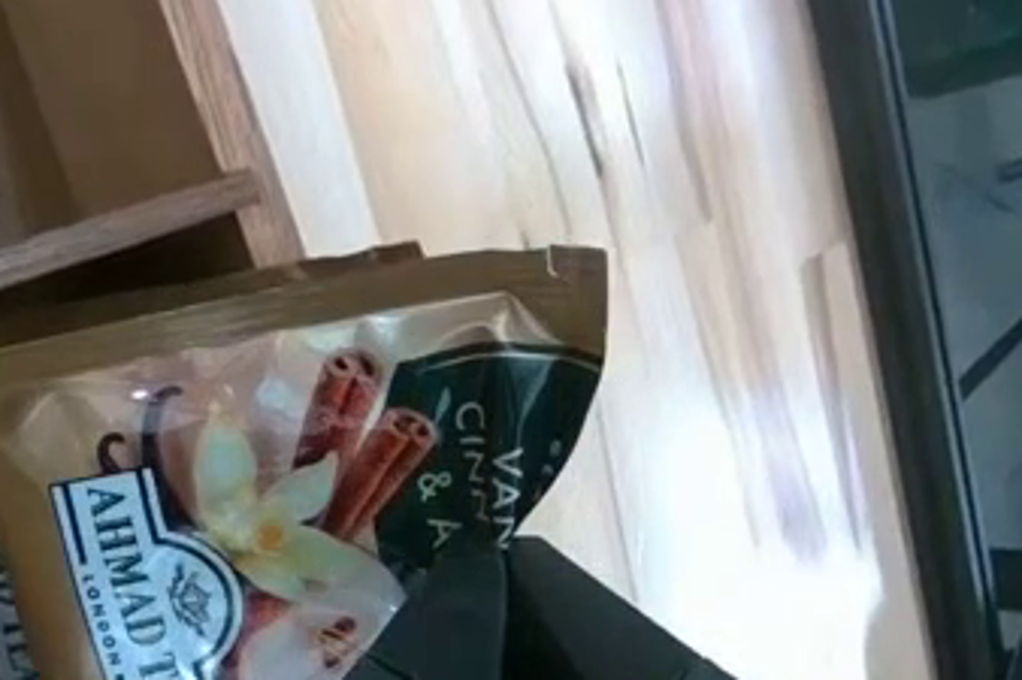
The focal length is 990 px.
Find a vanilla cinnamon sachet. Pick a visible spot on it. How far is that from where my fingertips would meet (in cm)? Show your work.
Where the fingertips would meet: pixel (501, 567), depth ≈ 10.9 cm
Vanilla cinnamon sachet: pixel (243, 448), depth ≈ 10.7 cm
Forward = object depth - fingertip depth = 10.7 - 10.9 = -0.2 cm
Right of the fingertips ≈ -2.8 cm
Down from the fingertips ≈ -1.3 cm
Total distance = √(forward² + right² + down²) = √((-0.2)² + (-2.8)² + (-1.3)²) = 3.1 cm
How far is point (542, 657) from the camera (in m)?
0.08
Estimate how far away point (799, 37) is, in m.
0.34
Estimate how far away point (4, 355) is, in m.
0.11
